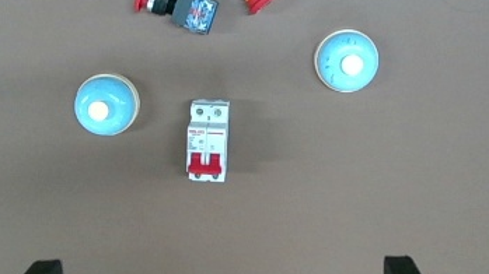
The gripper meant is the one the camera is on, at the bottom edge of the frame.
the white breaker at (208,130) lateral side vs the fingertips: left
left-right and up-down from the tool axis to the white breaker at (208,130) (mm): 34 to the left, 36 down
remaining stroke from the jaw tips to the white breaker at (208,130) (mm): 340
